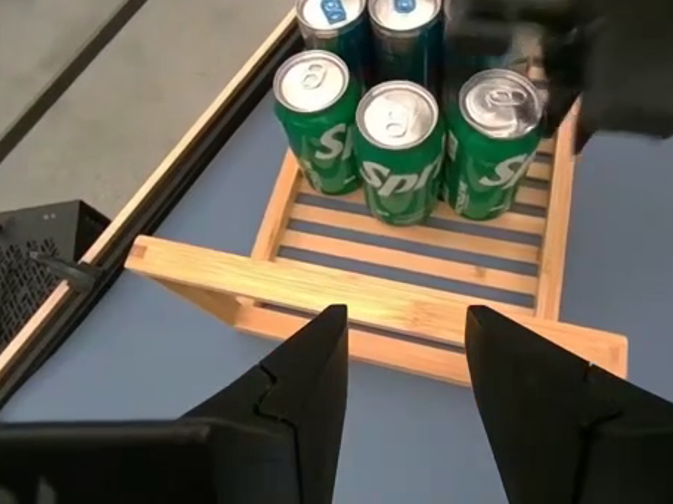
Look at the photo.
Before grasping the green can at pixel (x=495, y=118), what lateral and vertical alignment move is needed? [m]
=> 0.075 m right; 0.025 m up
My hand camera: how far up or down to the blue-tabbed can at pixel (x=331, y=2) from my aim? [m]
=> 0.102 m up
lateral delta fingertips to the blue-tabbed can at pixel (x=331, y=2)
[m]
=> 0.035 m left
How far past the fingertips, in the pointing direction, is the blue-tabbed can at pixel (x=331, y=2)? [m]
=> 0.293 m
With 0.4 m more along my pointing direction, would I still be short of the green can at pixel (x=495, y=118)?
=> No
